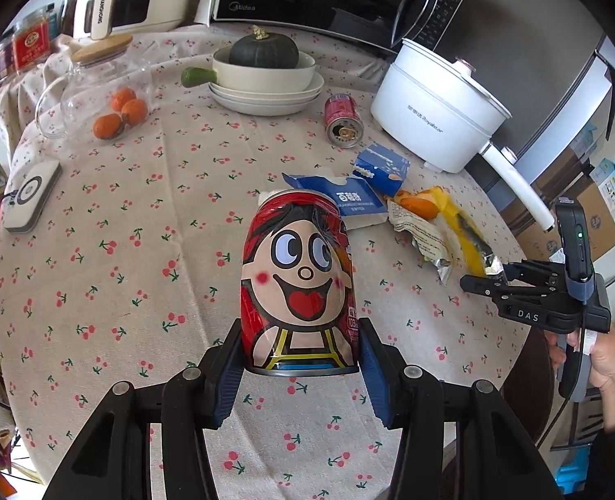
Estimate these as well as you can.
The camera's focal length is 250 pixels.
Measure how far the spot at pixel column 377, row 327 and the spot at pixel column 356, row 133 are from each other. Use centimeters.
~23.8 centimeters

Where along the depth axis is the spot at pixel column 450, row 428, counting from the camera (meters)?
It's roughly 0.157 meters from the lens.

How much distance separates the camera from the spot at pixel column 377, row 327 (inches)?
Somewhere near 8.1 inches.

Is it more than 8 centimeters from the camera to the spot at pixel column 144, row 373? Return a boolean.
True

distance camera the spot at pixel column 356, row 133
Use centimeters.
Its depth is about 30.0 centimeters.

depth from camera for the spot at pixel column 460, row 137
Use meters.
I'd estimate 0.317 meters.

